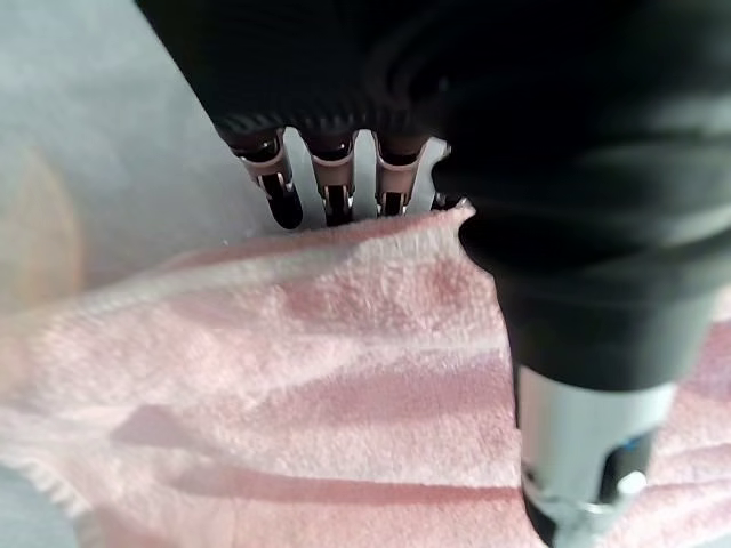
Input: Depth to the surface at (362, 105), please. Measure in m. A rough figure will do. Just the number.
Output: 0.07
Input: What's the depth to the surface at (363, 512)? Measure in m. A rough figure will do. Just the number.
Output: 0.19
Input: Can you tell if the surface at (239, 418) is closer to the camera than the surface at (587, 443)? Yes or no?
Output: No
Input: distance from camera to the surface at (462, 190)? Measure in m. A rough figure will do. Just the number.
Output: 0.07
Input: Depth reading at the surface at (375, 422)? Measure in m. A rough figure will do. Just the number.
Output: 0.17
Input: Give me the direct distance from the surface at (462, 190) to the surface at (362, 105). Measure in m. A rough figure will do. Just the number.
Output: 0.03
